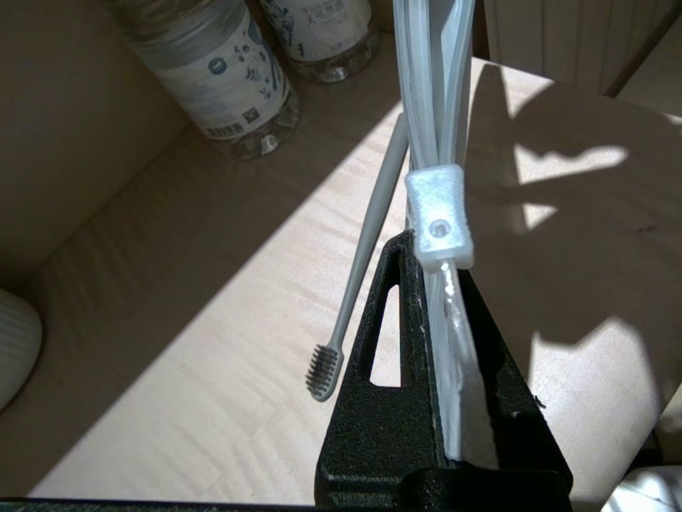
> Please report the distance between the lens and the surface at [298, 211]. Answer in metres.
0.288 metres or so.
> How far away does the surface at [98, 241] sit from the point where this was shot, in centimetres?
Looks like 34.3 centimetres.
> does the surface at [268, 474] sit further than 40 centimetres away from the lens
No.
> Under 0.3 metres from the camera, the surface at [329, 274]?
Yes.
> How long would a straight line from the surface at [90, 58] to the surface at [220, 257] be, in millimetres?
I get 155 millimetres.
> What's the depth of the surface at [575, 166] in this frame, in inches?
That's 9.2 inches.
